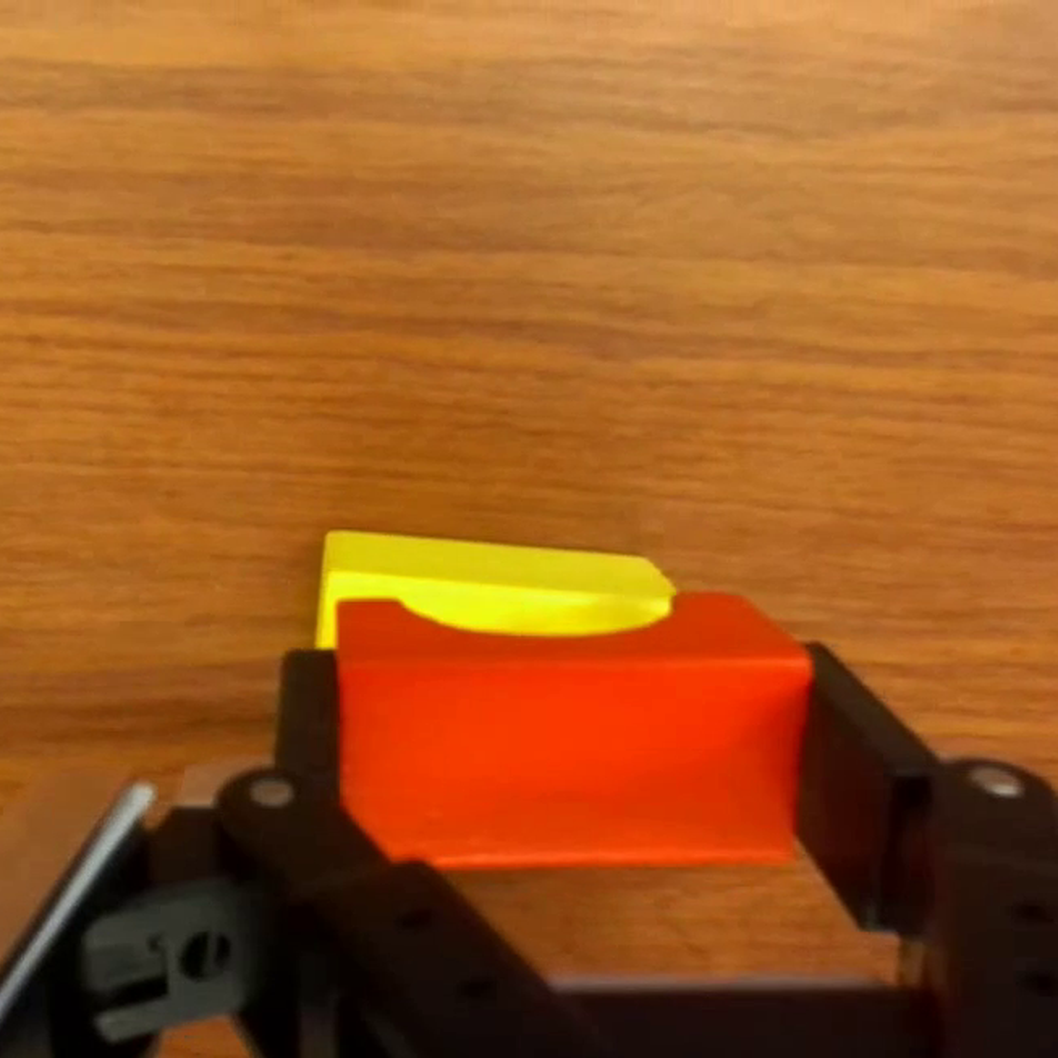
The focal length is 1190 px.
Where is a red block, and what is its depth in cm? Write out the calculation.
Location: (592, 749)
Edge pixels: (573, 638), (577, 865)
Span in the image = √((577 − 573)² + (865 − 638)²) = 227 px
Real span ≈ 3.0 cm
Distance = focal length × real span ÷ span in the image = 1190 × 3.0 ÷ 227 = 15.7 cm
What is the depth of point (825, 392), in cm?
22.0
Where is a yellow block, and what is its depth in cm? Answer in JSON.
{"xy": [469, 584], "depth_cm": 19.7}
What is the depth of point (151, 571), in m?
0.227
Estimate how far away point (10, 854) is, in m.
0.109
